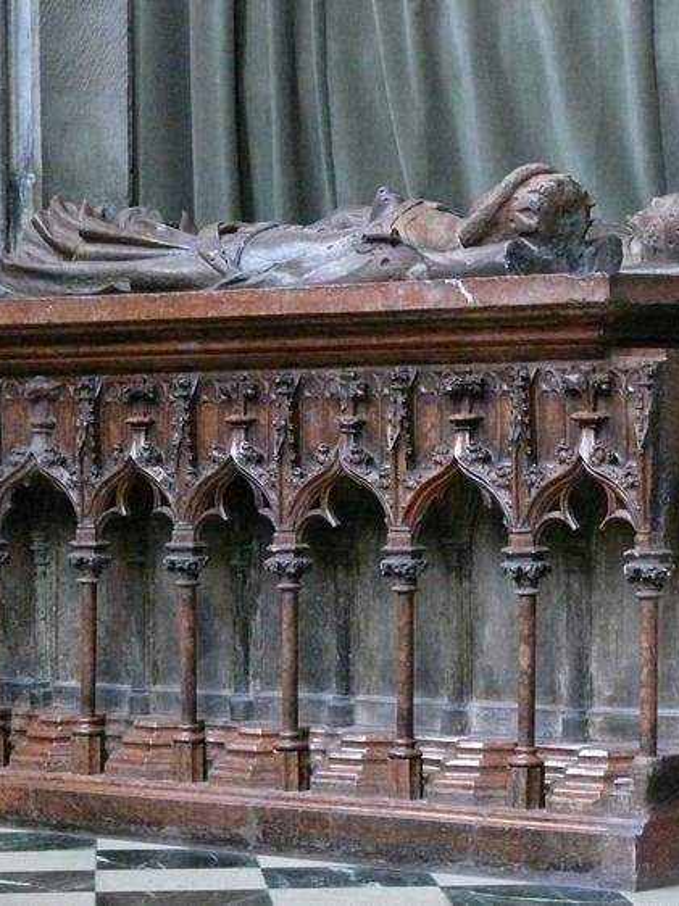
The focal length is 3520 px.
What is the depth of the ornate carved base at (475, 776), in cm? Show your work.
Opposite edges: (427, 786), (508, 786)
True span ~ 19.7 cm
Span in pixels = 508 - 427 = 81 px
Distance from the camera = focal length * true span / span in pixels = 3520 * 19.7 / 81 = 856.1 cm
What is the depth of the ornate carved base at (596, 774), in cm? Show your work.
Opposite edges: (553, 781), (631, 780)
True span ~ 20.4 cm
Span in pixels = sqrt((631 - 553)**2 + (781 - 780)**2) = 78 px
Distance from the camera = focal length * true span / span in pixels = 3520 * 20.4 / 78 = 920.6 cm
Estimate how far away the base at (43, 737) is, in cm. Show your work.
Opposite edges: (11, 755), (72, 755)
True span ~ 18.3 cm
Span in pixels = 72 - 11 = 61 px
Distance from the camera = focal length * true span / span in pixels = 3520 * 18.3 / 61 = 1056.0 cm
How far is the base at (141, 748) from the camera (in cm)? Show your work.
Opposite edges: (106, 762), (173, 761)
True span ~ 17.9 cm
Span in pixels = sqrt((173 - 106)**2 + (762 - 761)**2) = 67 px
Distance from the camera = focal length * true span / span in pixels = 3520 * 17.9 / 67 = 940.4 cm
